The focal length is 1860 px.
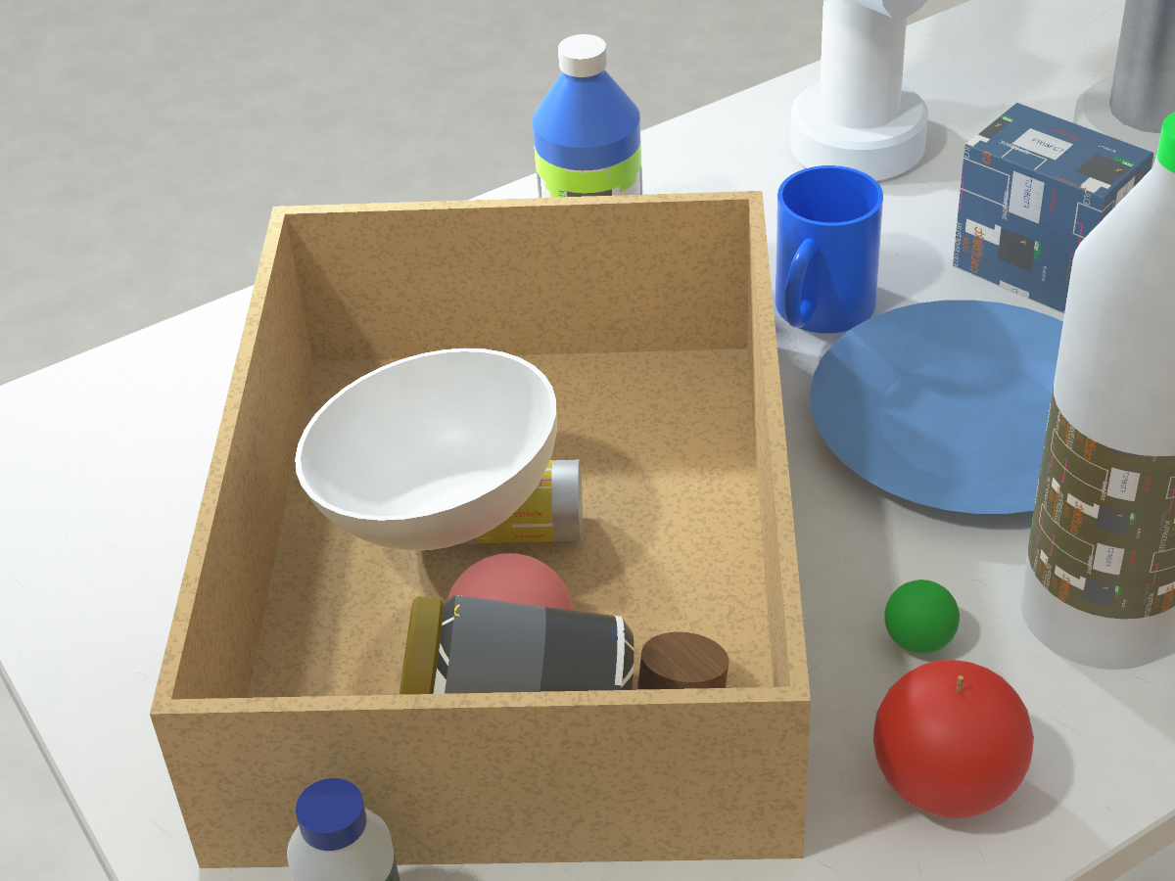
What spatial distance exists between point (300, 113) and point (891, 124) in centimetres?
165.0

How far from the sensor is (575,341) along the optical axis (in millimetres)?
1201

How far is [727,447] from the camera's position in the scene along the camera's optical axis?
3.719 feet

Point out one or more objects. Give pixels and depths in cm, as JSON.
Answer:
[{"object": "ball", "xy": [921, 617], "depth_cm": 98.2}, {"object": "plate", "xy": [943, 402], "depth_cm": 115.3}]

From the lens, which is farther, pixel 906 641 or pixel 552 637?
pixel 906 641

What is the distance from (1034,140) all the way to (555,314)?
327mm

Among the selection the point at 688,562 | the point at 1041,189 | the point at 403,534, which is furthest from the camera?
the point at 1041,189

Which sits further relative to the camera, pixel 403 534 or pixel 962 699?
pixel 403 534

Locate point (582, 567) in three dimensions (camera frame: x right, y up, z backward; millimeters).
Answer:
(-3, -73, -1065)

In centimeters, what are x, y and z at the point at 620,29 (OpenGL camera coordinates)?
(5.2, 65.3, -295.8)

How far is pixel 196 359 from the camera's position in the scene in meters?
1.23

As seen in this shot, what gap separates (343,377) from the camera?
1.20 metres

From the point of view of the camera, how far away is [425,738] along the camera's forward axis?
0.86 m

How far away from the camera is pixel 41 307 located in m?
2.49

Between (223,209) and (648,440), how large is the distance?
5.347 feet

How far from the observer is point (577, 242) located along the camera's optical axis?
45.19 inches

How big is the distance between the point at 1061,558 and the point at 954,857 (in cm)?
16.5

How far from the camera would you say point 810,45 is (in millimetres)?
2893
